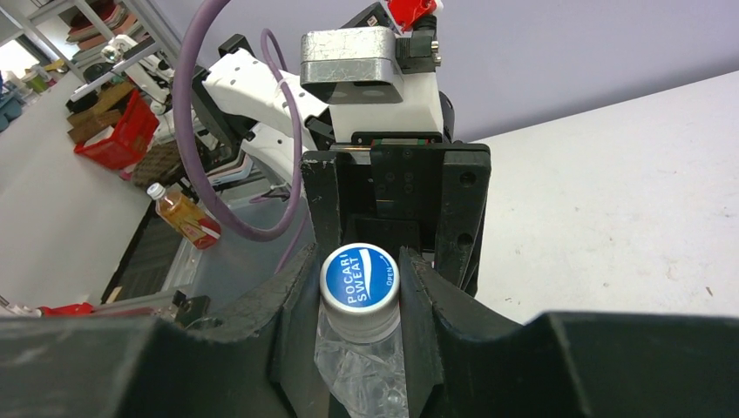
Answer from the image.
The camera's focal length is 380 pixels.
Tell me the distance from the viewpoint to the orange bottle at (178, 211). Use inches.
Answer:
~31.9 in
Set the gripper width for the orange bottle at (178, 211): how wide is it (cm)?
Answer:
~6.7 cm
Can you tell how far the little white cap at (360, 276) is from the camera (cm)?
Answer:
~13.2 cm
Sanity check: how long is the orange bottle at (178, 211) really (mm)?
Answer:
~187 mm
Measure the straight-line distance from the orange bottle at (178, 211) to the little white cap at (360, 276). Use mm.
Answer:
~791 mm
